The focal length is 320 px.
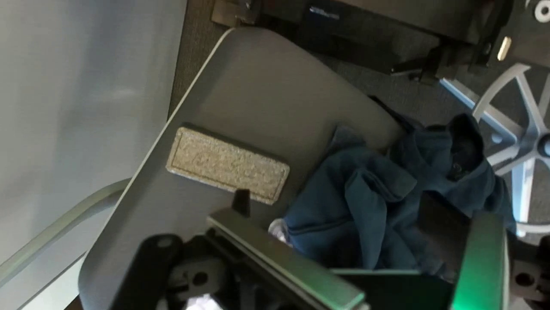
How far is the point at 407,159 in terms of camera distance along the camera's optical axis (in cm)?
35.2

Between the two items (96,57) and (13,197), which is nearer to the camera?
(13,197)

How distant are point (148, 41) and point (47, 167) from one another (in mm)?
419

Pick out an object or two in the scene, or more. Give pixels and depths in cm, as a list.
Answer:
- dark blue garment [370,206]: 30.3 cm
- duster [227,165]: 33.5 cm

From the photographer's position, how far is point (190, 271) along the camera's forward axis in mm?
106

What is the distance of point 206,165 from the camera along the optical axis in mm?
333

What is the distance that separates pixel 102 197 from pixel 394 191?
0.342 metres

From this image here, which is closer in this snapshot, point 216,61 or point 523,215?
point 216,61

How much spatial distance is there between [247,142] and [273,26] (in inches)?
29.82

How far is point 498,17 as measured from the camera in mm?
278

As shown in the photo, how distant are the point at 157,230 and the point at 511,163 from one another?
84.7 cm

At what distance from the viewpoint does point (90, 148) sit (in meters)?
0.641

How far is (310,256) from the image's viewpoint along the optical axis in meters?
0.330

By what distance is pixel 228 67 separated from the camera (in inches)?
13.67

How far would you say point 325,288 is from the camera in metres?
0.075

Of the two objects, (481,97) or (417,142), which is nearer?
(417,142)

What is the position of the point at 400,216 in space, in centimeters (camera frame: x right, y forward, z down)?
(13.0, 33.1, 6.3)

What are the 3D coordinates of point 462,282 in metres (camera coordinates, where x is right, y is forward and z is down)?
(0.046, 0.078, 0.031)
